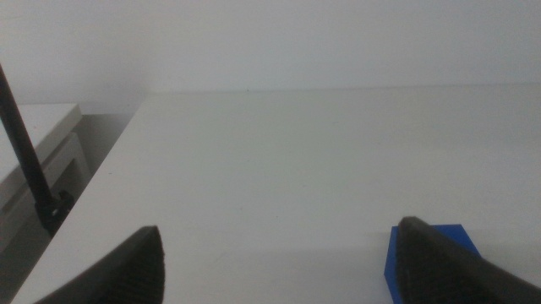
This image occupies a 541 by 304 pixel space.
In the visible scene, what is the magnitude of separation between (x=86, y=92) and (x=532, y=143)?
0.656m

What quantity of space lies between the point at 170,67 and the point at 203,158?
218mm

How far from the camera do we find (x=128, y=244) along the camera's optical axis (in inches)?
4.02

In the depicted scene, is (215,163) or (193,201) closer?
(193,201)

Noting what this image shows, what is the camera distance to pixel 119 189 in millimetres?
419

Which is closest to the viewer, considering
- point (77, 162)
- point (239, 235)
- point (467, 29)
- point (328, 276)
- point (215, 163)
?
point (328, 276)

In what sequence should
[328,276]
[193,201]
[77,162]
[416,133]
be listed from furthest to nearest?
[77,162], [416,133], [193,201], [328,276]

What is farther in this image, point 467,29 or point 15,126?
point 467,29

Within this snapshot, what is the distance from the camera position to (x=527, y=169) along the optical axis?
43.0 cm

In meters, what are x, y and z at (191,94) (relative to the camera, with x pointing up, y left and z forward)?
(0.097, 0.132, 0.641)

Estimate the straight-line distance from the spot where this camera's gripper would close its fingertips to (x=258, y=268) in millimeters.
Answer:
210

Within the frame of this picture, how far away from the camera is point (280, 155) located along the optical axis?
0.470m

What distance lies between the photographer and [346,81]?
62.4 cm

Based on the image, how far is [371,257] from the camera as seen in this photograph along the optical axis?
326 mm

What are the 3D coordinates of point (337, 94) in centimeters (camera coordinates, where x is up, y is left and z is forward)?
(9.4, -11.0, 62.3)

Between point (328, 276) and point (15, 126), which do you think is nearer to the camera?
point (328, 276)

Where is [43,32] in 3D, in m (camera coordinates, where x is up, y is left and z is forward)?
(0.183, 0.347, 0.588)

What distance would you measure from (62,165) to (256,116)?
29.9cm

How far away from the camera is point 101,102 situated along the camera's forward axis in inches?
25.40

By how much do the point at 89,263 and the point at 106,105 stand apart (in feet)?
1.261

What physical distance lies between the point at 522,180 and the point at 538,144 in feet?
0.312

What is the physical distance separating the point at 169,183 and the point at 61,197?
13.3 cm

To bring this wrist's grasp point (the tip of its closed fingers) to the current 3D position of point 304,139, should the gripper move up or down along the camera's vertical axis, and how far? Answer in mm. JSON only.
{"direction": "up", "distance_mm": 47}

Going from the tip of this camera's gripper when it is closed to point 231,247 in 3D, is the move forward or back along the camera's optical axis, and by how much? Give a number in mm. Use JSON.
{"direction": "forward", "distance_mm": 221}

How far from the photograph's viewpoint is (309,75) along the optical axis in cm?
61.9

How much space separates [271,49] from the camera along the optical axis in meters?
0.599

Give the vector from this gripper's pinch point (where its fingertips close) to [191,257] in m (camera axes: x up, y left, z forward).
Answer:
(-0.060, 0.072, 0.213)
